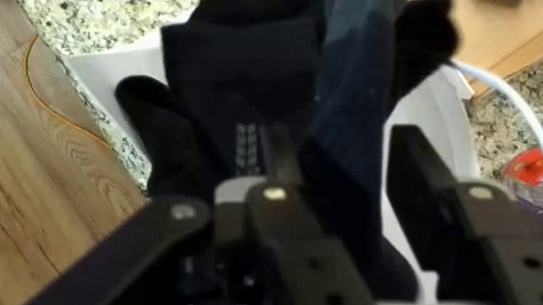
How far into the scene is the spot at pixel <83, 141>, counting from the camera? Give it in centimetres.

About 144.7 centimetres.

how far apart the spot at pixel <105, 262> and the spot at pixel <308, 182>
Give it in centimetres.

About 6.9 centimetres.

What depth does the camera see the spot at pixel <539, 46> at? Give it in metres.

About 0.587 metres.

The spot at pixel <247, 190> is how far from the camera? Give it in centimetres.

About 13.2 centimetres.

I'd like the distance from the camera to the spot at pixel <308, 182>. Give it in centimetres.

About 16.2 centimetres.

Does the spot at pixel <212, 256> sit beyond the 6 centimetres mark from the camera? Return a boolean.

True

